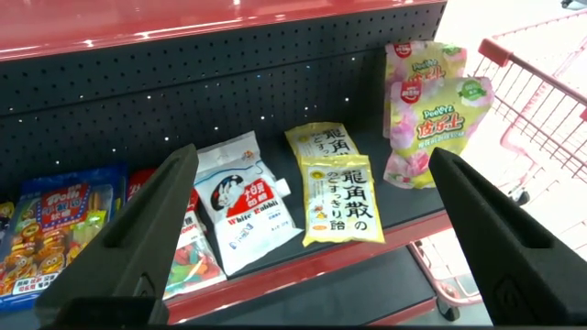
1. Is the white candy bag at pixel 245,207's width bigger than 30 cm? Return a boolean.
False
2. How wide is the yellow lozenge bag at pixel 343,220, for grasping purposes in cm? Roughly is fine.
12 cm
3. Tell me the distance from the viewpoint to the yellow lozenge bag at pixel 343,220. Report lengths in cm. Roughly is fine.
50 cm
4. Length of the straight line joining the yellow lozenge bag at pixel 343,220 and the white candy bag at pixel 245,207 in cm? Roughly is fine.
16 cm
